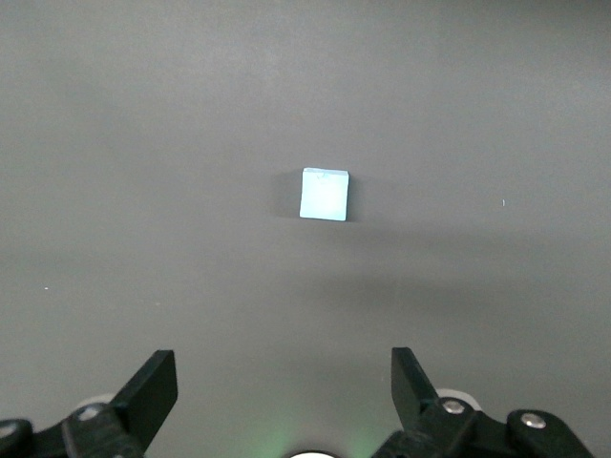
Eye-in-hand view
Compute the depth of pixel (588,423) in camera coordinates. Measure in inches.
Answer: Around 23.8 inches.
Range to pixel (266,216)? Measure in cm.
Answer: Around 54.4 centimeters.
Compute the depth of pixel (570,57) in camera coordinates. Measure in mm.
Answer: Around 467 millimeters.
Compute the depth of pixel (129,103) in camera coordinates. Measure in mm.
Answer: Around 512 millimeters.
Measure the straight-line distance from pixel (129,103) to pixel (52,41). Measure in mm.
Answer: Around 125 millimeters.
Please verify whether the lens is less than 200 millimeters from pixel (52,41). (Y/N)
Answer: N.
